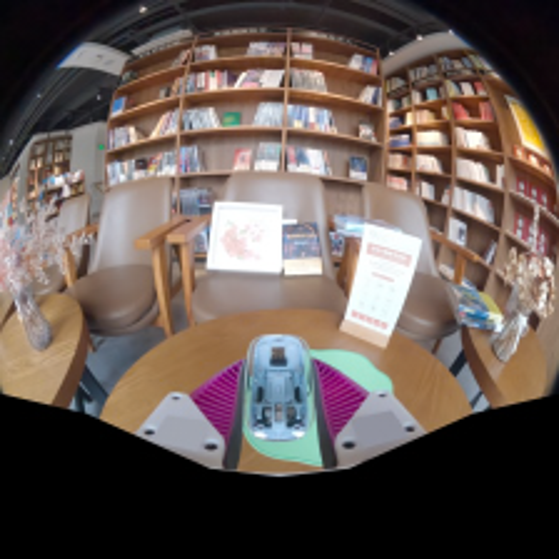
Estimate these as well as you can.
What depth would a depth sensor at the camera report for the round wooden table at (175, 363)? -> 0.318 metres.
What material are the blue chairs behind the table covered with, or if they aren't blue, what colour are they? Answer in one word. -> Brown
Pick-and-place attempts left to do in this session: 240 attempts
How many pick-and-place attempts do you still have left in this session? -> 240 attempts
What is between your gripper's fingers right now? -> A light blue-grey, rounded object that looks like a computer mouse is between them.
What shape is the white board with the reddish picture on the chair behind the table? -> It is roughly square with straight edges.
